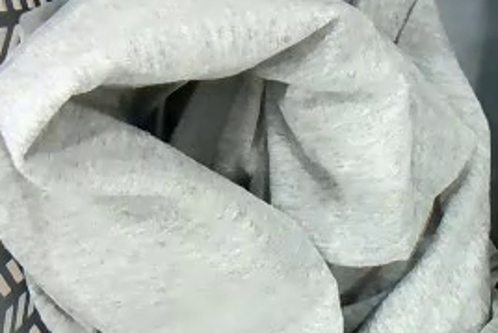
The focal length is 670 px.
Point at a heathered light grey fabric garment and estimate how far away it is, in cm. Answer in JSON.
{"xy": [268, 279], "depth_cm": 22.5}
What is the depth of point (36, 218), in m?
0.198
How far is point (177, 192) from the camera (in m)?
0.195
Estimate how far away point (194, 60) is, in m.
0.172
